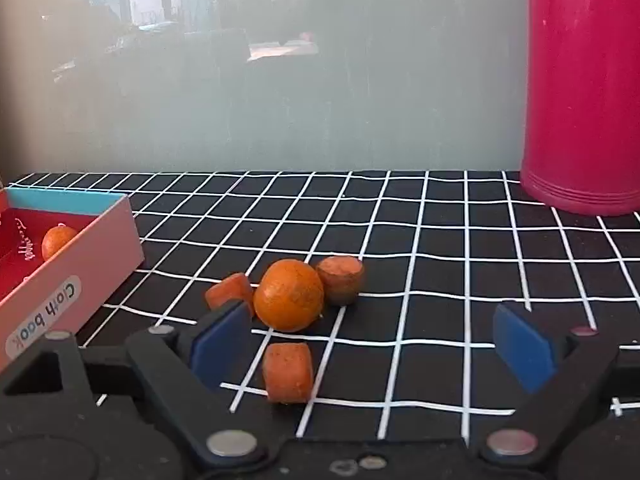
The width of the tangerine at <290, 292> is 0.037m.
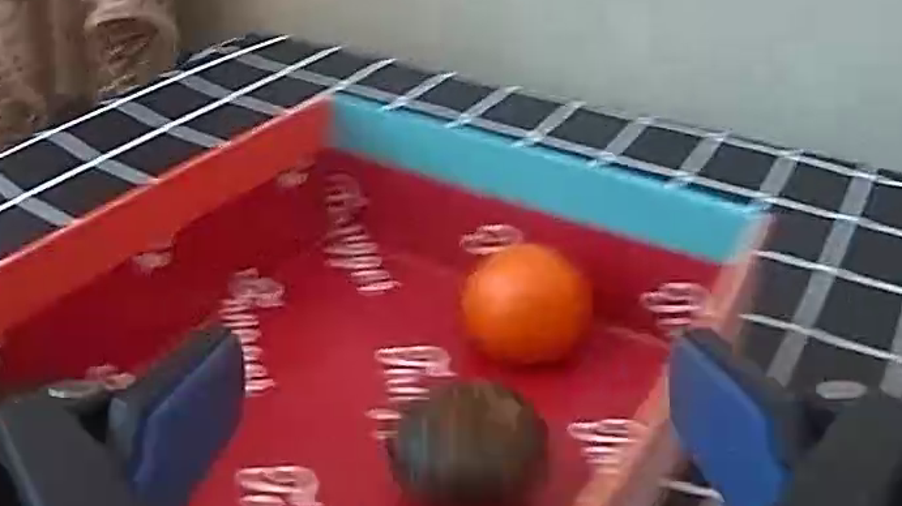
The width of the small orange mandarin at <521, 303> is 0.039m.
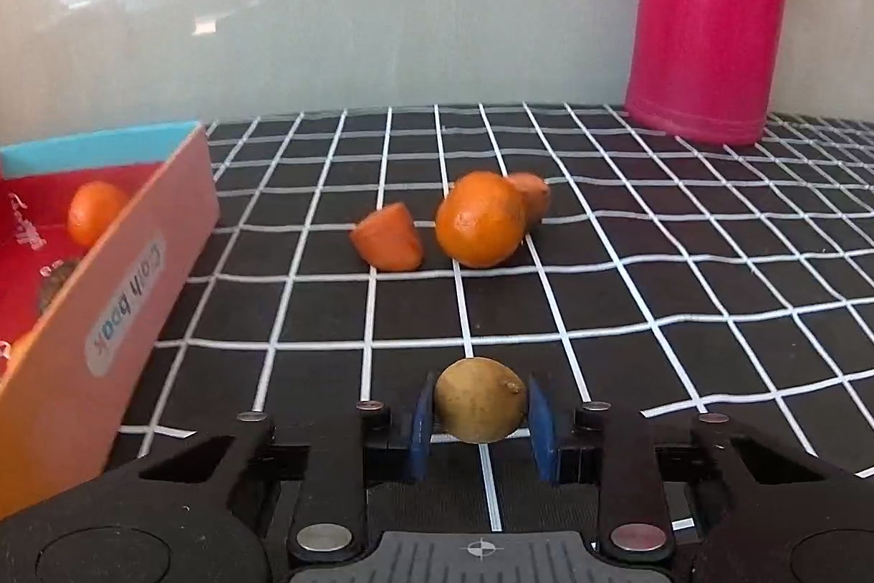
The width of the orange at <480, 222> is 0.037m.
